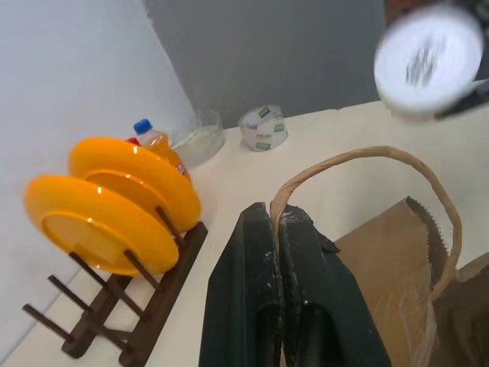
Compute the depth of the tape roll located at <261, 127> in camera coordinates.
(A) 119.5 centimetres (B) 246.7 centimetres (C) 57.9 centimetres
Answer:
(C) 57.9 centimetres
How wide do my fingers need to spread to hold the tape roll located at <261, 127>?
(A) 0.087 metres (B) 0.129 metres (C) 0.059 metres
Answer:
(A) 0.087 metres
